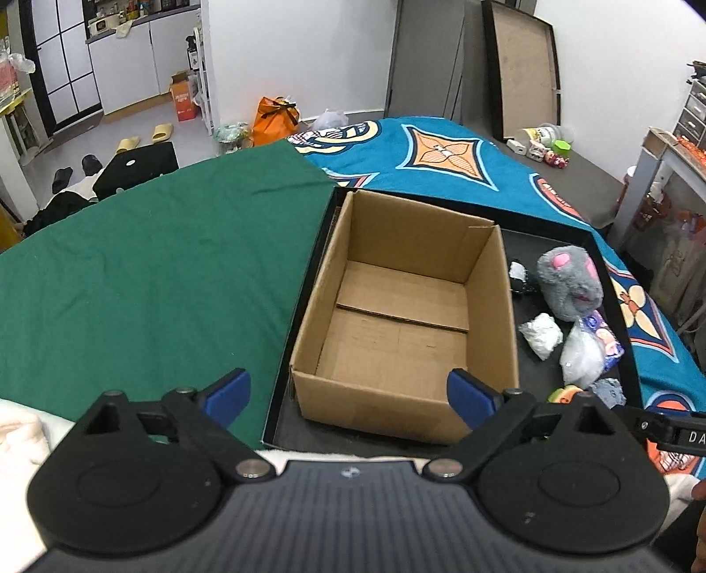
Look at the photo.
Prompt: between the point at [432, 359] and the point at [520, 238] which is further from camera
Response: point at [520, 238]

Prompt: The point at [193, 445] is how far from the camera (mm)? No need to be exact.
Response: 66

Prompt: How far is the point at [321, 363] from where the picture was taken (mm)? No need to be exact.
Response: 292

Prompt: Is the separation between the point at [181, 182] and the camera under 300 mm? Yes or no?
Response: No.

Prompt: checking depth order, the point at [345, 287] or the point at [520, 77] nearer the camera?
Response: point at [345, 287]

Prompt: I'd like to know the distance between the point at [520, 77] and the point at [345, 287]. (Unit: mm) No need to be exact.
Response: 846

Prompt: Q: distance between the point at [193, 445] and the point at [321, 363] (mm)? No need to be exact.
Response: 227

